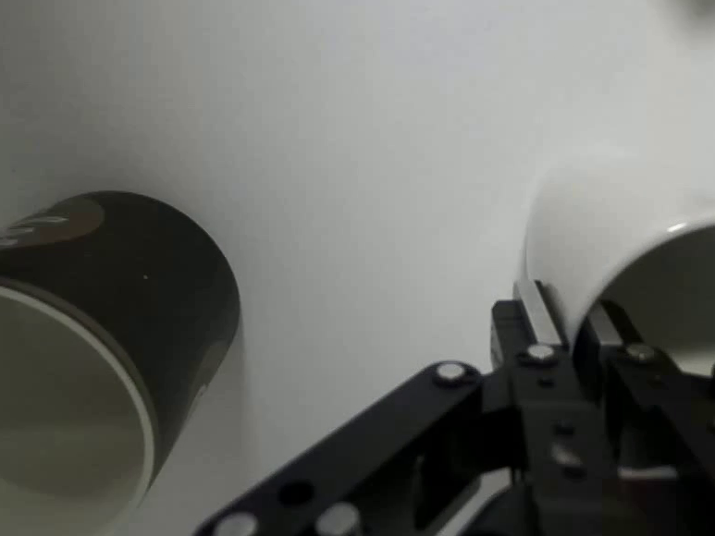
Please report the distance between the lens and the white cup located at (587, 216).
The depth is 169 millimetres.
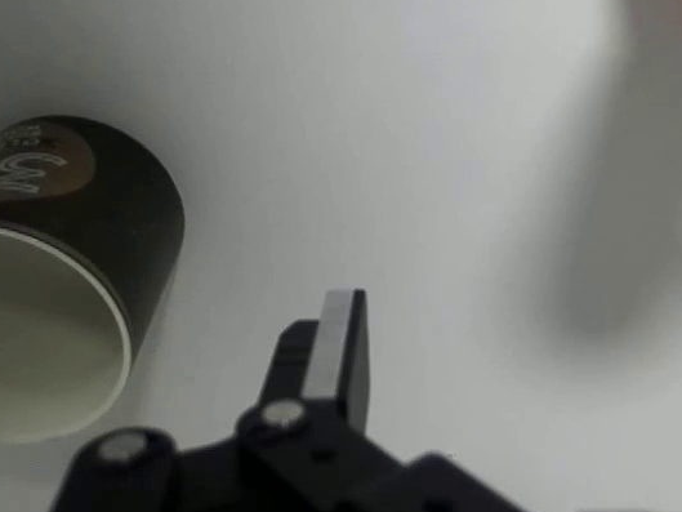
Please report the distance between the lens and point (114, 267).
The depth is 301 millimetres.
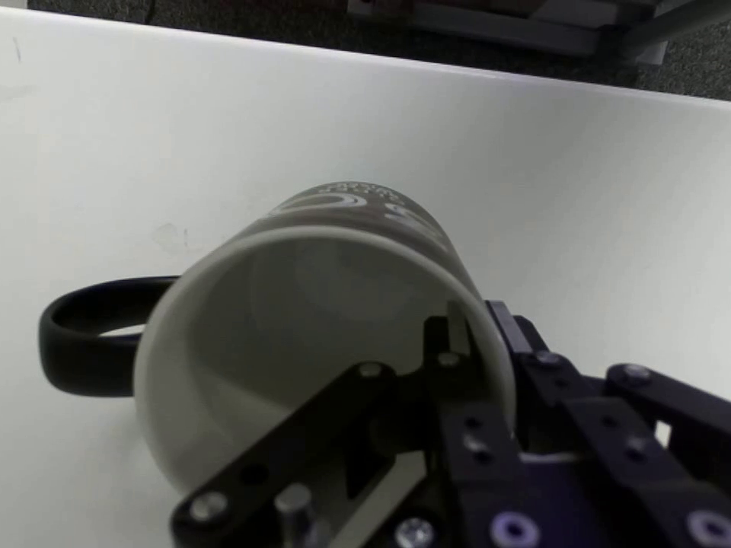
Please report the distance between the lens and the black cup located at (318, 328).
The depth is 206 millimetres.
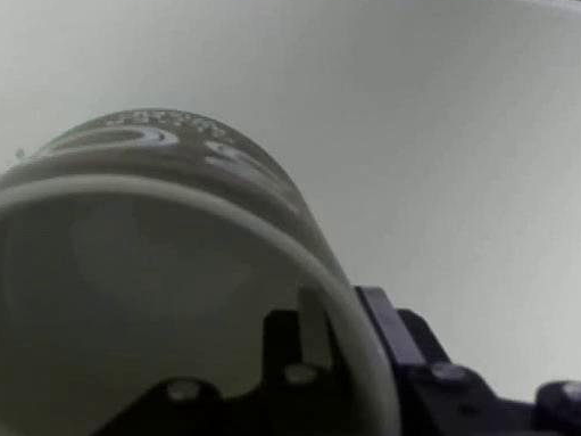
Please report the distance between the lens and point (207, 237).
The depth is 208 millimetres.
